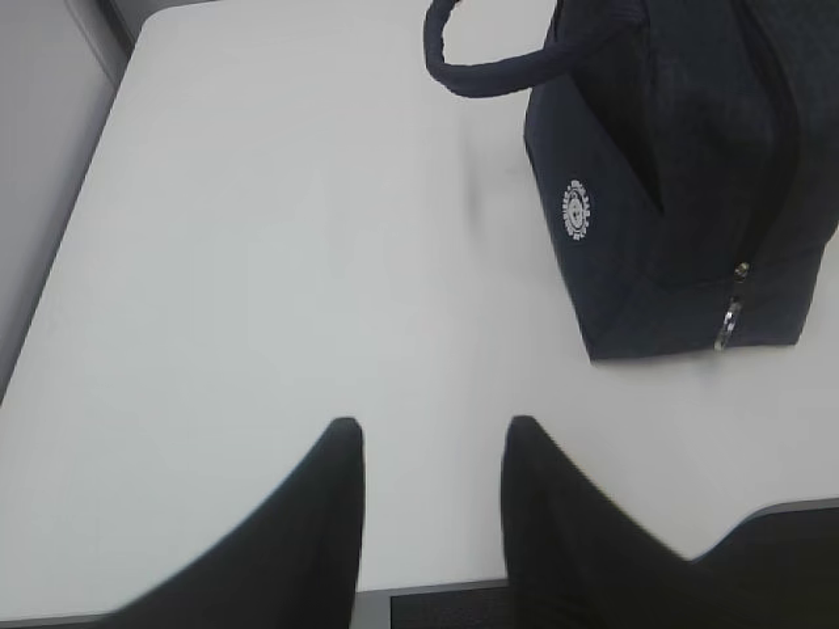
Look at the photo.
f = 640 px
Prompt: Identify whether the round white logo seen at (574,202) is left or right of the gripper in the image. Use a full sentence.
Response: Compared with the jaws, the round white logo seen at (574,202) is off to the right.

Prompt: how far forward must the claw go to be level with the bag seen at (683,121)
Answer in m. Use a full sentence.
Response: To be level with the bag seen at (683,121), the gripper must still advance 0.180 metres.

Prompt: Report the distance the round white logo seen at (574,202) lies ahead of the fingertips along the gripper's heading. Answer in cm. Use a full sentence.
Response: The approach depth from the fingertips to the round white logo seen at (574,202) is about 27.9 centimetres.

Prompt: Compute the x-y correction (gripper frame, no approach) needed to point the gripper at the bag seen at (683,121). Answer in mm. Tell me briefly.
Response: You'd move 106 millimetres right and 46 millimetres up.

